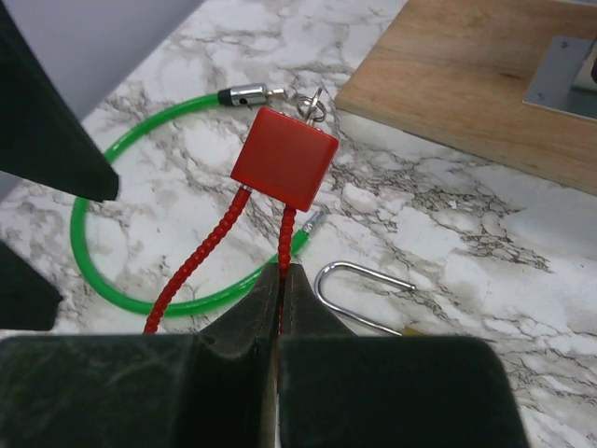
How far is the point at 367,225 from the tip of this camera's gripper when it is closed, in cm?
19.8

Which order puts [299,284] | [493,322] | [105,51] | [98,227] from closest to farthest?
1. [299,284]
2. [493,322]
3. [98,227]
4. [105,51]

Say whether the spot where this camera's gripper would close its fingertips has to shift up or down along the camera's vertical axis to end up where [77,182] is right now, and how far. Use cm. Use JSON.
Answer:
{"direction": "up", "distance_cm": 3.7}

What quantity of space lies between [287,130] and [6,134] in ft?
0.332

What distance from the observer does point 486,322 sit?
278 mm

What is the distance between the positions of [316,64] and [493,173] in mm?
243

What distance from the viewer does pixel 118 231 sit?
1.273 feet

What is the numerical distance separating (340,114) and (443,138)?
0.113 metres

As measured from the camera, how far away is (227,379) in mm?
45

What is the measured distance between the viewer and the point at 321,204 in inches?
13.92

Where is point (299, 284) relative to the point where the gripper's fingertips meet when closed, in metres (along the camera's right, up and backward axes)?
(0.006, 0.001, 0.031)

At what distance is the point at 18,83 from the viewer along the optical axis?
0.401ft

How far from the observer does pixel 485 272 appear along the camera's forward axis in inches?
11.60

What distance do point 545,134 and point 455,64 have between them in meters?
0.120

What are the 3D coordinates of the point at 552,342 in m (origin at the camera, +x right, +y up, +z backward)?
(0.183, -0.084, -0.263)

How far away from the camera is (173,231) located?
0.373 metres

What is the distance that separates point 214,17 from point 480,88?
1.282 ft

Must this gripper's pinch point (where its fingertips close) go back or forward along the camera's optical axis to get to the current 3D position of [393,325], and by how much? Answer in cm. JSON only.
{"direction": "forward", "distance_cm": 14.1}

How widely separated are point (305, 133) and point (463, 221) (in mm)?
231

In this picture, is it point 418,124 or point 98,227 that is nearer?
point 418,124

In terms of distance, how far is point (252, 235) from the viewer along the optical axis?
13.90 inches

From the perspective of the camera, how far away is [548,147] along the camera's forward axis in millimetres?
320

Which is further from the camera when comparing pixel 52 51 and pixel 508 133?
pixel 52 51

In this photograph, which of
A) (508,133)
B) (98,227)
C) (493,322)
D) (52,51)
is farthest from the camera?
(52,51)

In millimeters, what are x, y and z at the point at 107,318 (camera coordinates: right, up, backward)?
(-182, -87, -343)

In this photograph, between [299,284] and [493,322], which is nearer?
[299,284]

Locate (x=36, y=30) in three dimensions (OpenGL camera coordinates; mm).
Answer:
(-325, 241, -446)
